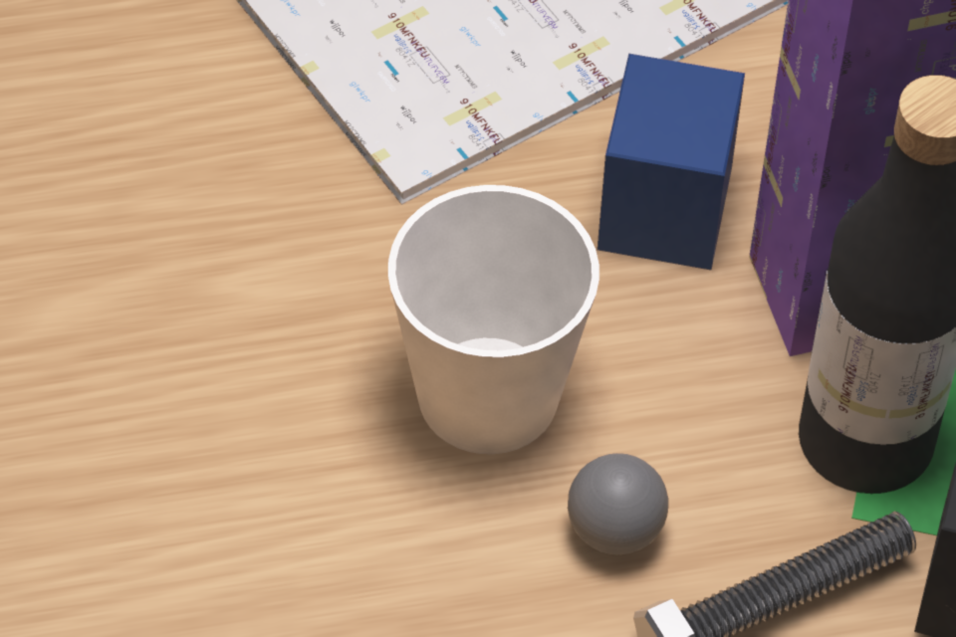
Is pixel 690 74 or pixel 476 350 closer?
pixel 476 350

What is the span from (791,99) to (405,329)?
0.187m

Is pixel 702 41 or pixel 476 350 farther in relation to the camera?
pixel 702 41

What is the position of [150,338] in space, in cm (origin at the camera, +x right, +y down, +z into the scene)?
(-14.5, 0.9, 145.8)

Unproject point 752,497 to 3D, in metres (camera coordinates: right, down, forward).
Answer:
(0.118, 0.077, 1.417)

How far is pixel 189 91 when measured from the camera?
5.045 ft

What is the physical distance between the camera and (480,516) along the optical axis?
1409mm

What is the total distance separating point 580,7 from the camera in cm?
155.9

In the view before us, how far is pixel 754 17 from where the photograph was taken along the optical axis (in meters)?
1.569

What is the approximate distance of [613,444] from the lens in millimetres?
1431

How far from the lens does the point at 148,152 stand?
151.7 cm

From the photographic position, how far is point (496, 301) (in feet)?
4.722

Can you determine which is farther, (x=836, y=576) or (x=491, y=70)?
(x=491, y=70)

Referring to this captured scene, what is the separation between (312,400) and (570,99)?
20.0cm

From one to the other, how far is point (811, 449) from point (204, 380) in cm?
26.7

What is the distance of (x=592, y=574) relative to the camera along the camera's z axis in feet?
4.572
